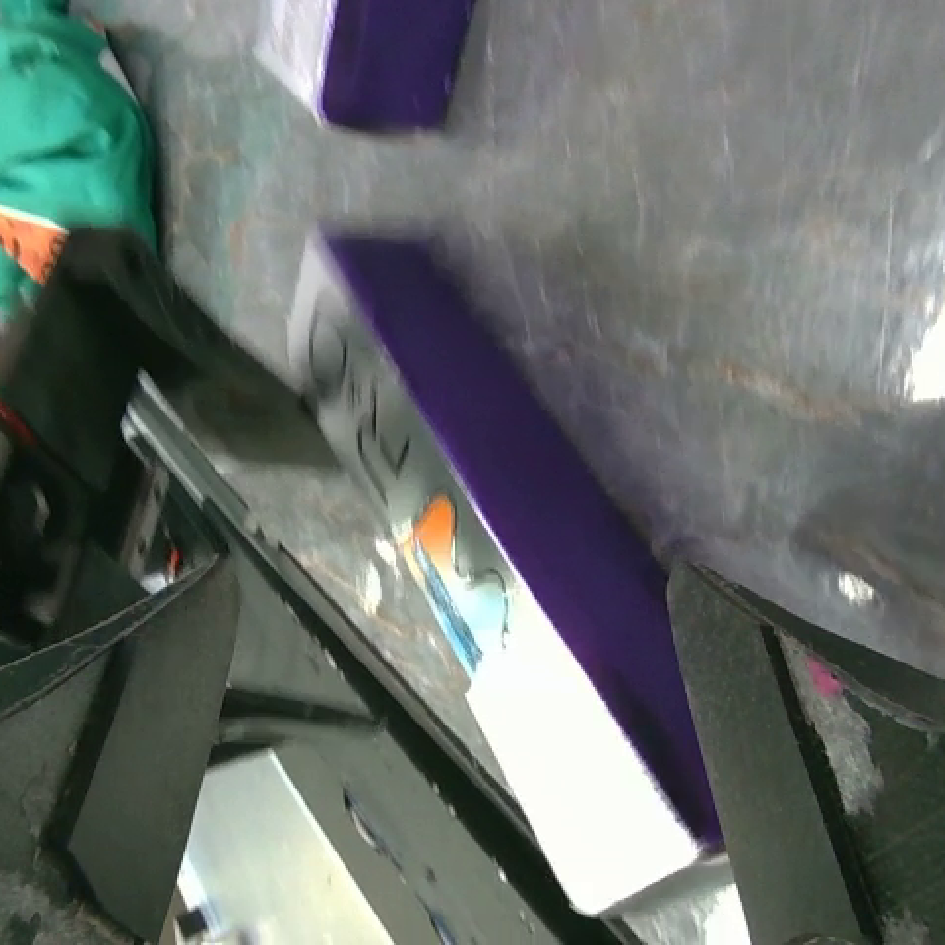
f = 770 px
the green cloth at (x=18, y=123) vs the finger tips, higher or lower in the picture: higher
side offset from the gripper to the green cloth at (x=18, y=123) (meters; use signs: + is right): -0.23
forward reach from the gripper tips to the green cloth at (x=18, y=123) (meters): 0.33
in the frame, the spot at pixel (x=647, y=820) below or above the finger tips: below
